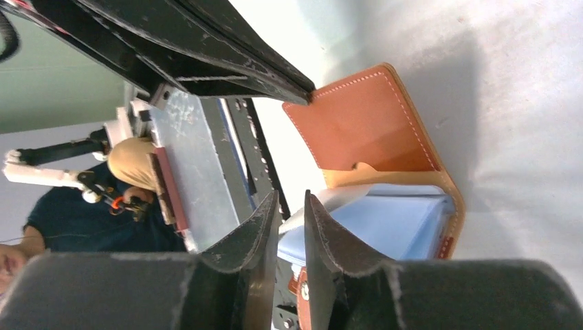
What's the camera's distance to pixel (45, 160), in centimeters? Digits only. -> 100.8
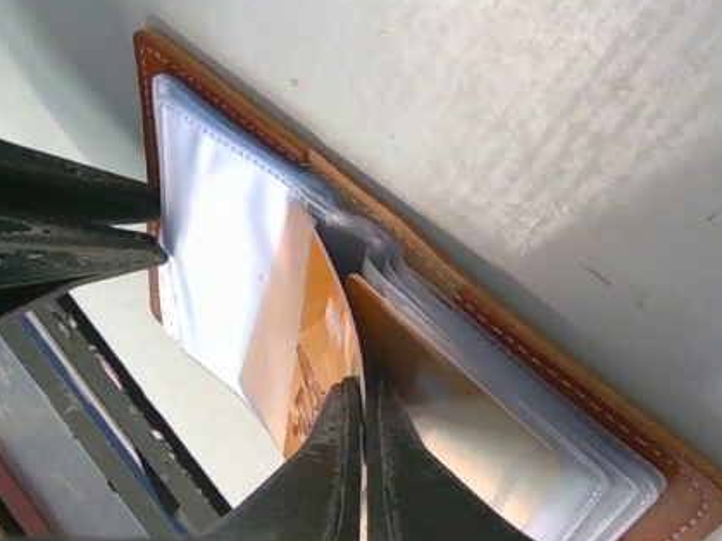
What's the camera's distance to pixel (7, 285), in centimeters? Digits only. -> 20.6
